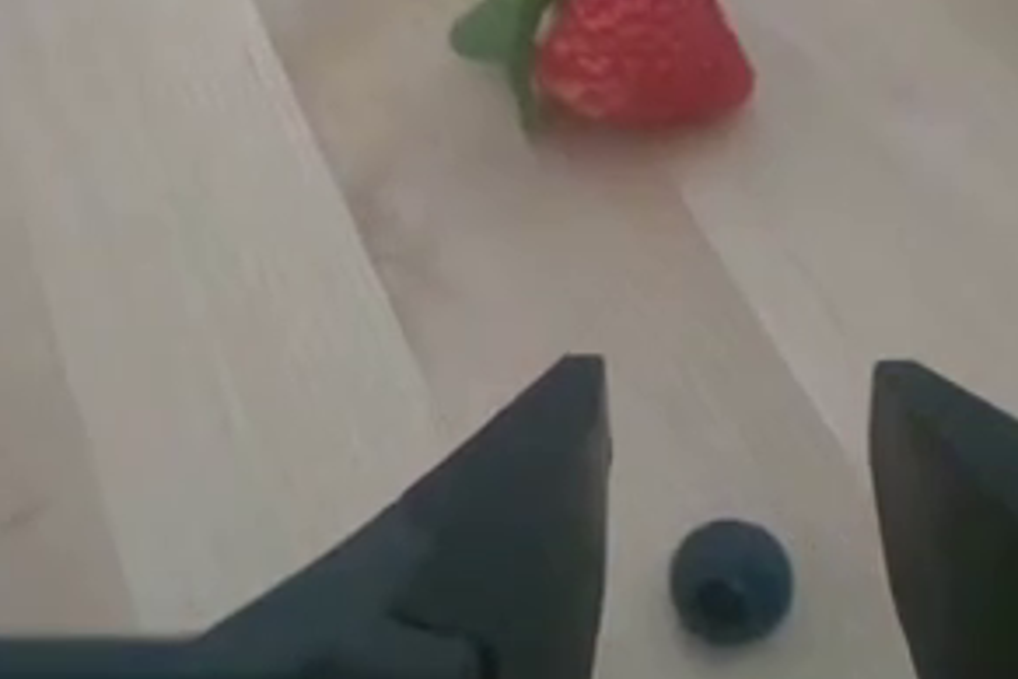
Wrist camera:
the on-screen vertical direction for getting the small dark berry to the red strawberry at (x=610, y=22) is up
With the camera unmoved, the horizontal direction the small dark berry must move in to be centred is left.
